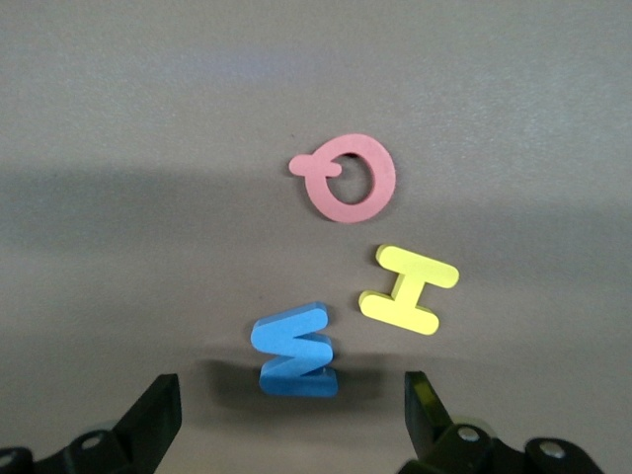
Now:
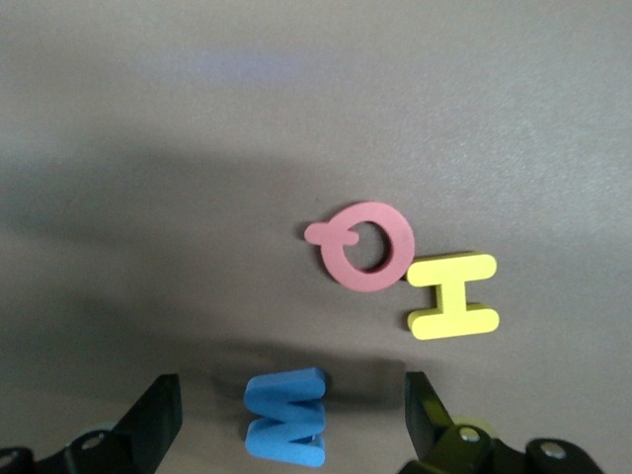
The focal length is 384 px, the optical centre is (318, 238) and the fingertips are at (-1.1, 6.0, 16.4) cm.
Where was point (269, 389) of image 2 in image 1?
[275, 328]
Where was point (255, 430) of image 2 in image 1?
[267, 368]
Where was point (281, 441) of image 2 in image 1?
[294, 376]
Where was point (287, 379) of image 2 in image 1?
[290, 316]
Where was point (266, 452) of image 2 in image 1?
[280, 389]
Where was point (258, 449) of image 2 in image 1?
[273, 387]
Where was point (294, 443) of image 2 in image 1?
[306, 377]
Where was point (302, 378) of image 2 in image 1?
[304, 312]
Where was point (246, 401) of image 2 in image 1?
[255, 344]
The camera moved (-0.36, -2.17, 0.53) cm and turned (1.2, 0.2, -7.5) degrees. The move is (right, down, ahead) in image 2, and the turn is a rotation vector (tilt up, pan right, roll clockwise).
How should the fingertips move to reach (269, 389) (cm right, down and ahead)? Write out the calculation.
Match in image 1: (275, 328)
Lens distortion: small
Corrected for the turn = (275, 328) rotated by (-1.2, -0.2, 7.5) degrees = (261, 330)
Parallax in y = 330 - 389 = -59 px
Pixels from centre = 330 - 238 = 92 px
Depth = (focal length × move down - pixels from centre × move ahead) / parallax = (384 × (-2.17) - 92 × 0.53) / (-59) = (-833.28 - 48.76) / (-59) = -882.04 / (-59) = 14.9 cm
Right of the camera = (x - centre x) × depth / focal length = (269 - 318) × 14.9 / 384 = -1.9 cm
Down from the camera = (y - centre y) × depth / focal length = (389 - 238) × 14.9 / 384 = 5.9 cm
Offset = (right, down, depth) - fingertips = (-1.9, 5.9, 14.9) - (-1.1, 6.0, 16.4) = (-0.8, -0.1, -1.5) cm
Is that point where the fingertips would close? yes
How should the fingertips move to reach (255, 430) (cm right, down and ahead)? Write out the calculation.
Match in image 1: (267, 368)
Lens distortion: small
Corrected for the turn = (267, 368) rotated by (-1.2, -0.2, 7.5) degrees = (248, 369)
Parallax in y = 369 - 430 = -61 px
Pixels from centre = 369 - 238 = 131 px
Depth = (focal length × move down - pixels from centre × move ahead) / parallax = (384 × (-2.17) - 131 × 0.53) / (-61) = (-833.28 - 69.43) / (-61) = -902.71 / (-61) = 14.8 cm
Right of the camera = (x - centre x) × depth / focal length = (255 - 318) × 14.8 / 384 = -2.4 cm
Down from the camera = (y - centre y) × depth / focal length = (430 - 238) × 14.8 / 384 = 7.4 cm
Offset = (right, down, depth) - fingertips = (-2.4, 7.4, 14.8) - (-1.1, 6.0, 16.4) = (-1.3, 1.4, -1.6) cm
Is that point where the fingertips would close? maybe
